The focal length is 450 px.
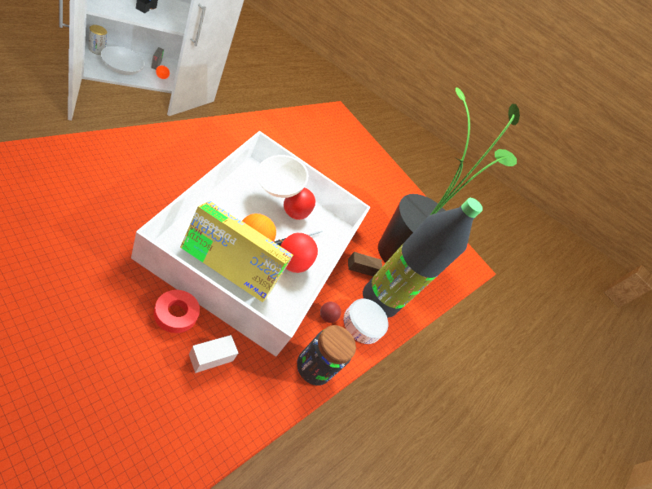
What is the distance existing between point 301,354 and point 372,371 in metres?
1.046

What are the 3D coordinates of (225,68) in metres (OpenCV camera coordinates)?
(-0.571, -1.001, 2.552)

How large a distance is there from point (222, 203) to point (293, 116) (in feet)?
1.385

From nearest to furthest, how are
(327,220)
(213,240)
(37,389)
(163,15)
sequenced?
(37,389)
(213,240)
(327,220)
(163,15)

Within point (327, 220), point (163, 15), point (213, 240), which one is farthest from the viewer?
point (163, 15)

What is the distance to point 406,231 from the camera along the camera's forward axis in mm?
937

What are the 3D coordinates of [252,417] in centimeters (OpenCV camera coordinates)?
(-11.4, 26.7, 69.4)

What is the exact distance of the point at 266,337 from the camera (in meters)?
0.748

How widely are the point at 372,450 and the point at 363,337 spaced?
0.885 metres

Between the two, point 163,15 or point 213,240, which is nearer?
point 213,240

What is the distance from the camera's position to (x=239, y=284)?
797 mm

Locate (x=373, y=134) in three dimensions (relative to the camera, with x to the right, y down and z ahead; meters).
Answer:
(0.297, -0.682, 2.798)

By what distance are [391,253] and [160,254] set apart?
1.627ft

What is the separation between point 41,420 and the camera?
1.899 ft

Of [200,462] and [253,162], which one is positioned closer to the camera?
[200,462]

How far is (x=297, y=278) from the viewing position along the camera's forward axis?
89.2 cm

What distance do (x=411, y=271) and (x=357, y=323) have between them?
14.1 cm

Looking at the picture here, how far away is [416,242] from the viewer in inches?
31.39

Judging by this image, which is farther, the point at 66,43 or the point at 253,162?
the point at 66,43

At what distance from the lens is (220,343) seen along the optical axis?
0.711 m

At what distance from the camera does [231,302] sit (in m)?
0.730

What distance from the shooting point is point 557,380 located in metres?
2.159

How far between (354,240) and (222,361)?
1.441ft
